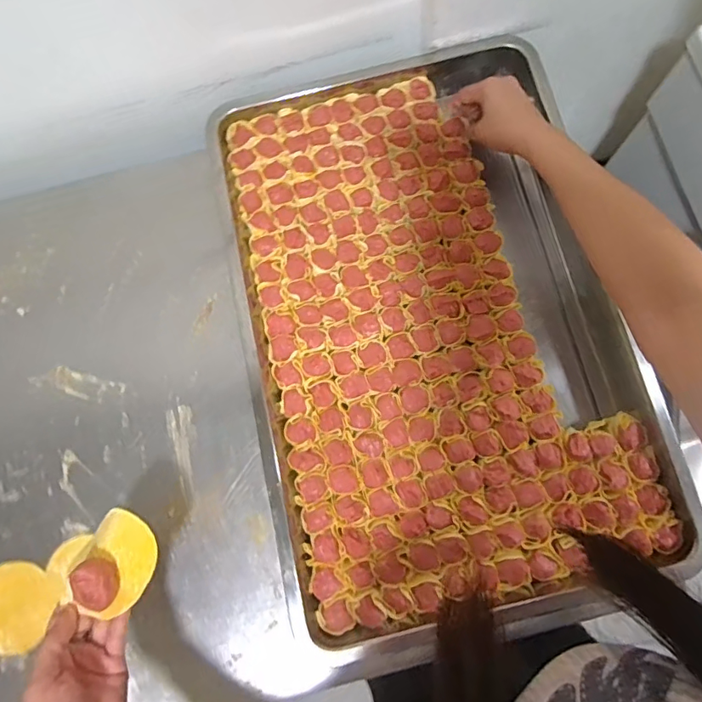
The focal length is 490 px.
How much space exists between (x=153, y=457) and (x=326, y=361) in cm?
21.5

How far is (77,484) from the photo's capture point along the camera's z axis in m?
0.552

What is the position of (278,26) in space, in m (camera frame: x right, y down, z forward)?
(-0.103, -0.465, 0.675)

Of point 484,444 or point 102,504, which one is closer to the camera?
point 484,444

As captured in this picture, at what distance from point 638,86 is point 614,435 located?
1.656 feet

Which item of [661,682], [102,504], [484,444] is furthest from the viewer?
[102,504]

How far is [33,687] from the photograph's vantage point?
390 mm

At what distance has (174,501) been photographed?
54.3 centimetres

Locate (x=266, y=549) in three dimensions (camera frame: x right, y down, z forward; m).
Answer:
(-0.084, 0.201, 0.528)

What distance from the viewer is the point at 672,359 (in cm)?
31.5

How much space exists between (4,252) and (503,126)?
1.903ft

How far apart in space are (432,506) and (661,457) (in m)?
0.225

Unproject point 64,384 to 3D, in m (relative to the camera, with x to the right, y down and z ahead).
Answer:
(-0.313, 0.034, 0.570)

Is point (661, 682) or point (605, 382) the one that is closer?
point (661, 682)

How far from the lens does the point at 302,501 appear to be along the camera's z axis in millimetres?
500

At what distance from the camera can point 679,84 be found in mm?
515

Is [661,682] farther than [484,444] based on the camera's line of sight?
No

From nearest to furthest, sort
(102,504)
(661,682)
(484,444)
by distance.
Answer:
(661,682) < (484,444) < (102,504)

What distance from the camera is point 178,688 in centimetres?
51.2

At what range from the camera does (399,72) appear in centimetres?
55.4

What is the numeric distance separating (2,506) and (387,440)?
414 mm

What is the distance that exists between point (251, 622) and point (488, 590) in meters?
0.235

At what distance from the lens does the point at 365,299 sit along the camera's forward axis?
1.700ft
